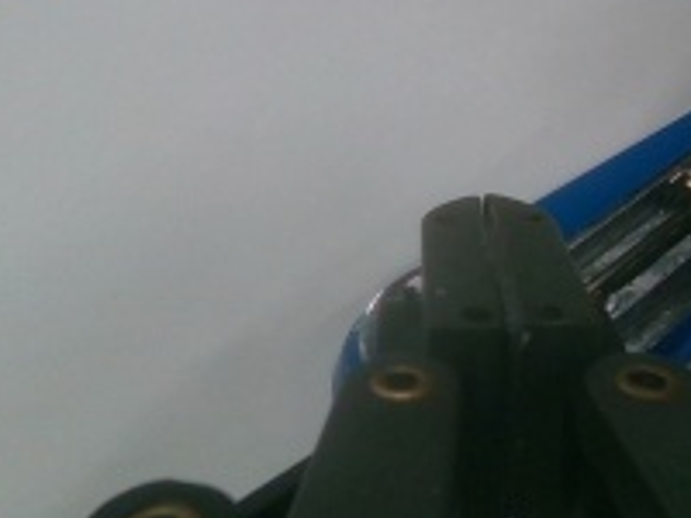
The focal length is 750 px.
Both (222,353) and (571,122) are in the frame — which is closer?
(222,353)

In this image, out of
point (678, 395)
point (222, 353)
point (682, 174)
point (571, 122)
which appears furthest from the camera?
point (571, 122)

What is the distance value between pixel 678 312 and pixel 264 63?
0.134 m

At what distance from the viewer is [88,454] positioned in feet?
0.437

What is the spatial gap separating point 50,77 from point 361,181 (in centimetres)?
9.1

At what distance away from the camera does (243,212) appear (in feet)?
0.550

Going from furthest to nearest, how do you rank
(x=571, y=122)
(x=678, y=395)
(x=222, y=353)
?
(x=571, y=122) > (x=222, y=353) > (x=678, y=395)

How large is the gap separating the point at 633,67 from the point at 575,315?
0.464ft

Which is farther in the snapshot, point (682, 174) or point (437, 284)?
point (682, 174)

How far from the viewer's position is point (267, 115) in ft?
0.619

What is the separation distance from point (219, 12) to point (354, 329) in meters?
0.123

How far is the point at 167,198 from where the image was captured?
0.563ft

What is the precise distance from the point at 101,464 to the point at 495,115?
11.8 cm

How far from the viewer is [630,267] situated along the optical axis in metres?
0.104

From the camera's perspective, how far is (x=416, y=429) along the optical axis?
0.219 ft

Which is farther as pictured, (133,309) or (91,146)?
(91,146)

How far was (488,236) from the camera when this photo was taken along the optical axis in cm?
9.5

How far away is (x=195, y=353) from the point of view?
0.476ft

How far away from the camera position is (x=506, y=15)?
213 millimetres

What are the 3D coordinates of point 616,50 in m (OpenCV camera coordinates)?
(0.076, -0.058, 0.201)

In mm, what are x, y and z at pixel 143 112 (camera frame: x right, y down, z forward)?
(-50, -37, 191)

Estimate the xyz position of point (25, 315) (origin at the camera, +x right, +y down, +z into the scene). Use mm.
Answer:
(-62, 11, 153)

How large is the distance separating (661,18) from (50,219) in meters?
0.173
